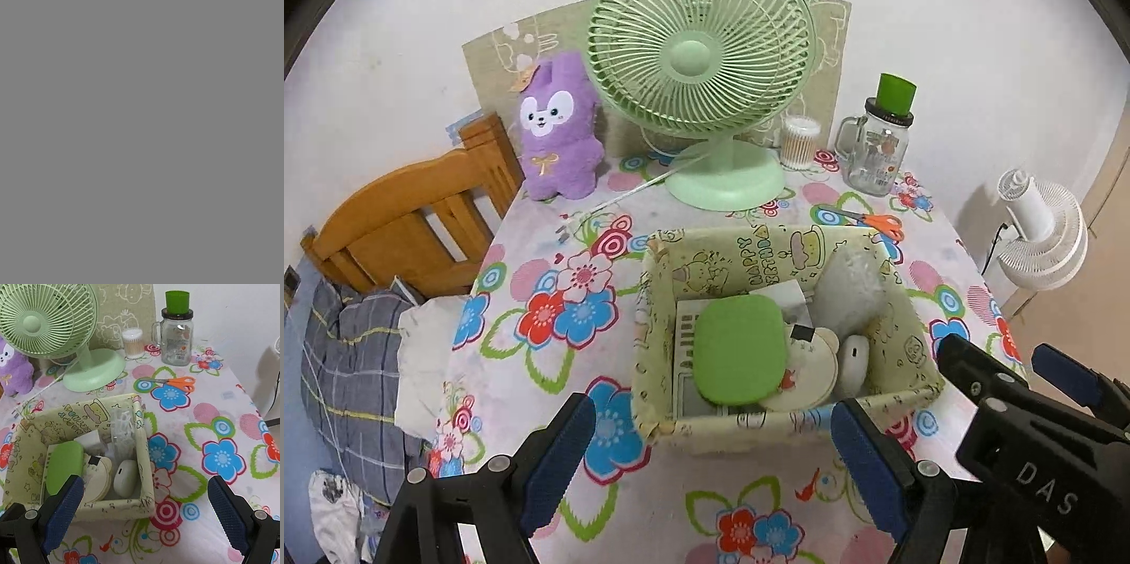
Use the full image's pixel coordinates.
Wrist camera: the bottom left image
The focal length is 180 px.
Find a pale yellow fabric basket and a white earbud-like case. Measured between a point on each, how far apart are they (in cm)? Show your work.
Pale yellow fabric basket: at (143, 454), depth ≈ 19.6 cm
White earbud-like case: at (125, 478), depth ≈ 23.0 cm
Gap in the image plane ≈ 4.4 cm
Depth gap = 23.0 - 19.6 = 3.4 cm
Distance = sqrt(gap in the image plane^2 + depth gap^2) = sqrt(4.4^2 + 3.4^2) = 5.6 cm
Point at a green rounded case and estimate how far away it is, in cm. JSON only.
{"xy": [64, 465], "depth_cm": 24.7}
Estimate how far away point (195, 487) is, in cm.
26.2
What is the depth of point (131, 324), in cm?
46.0
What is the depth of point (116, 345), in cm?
51.0
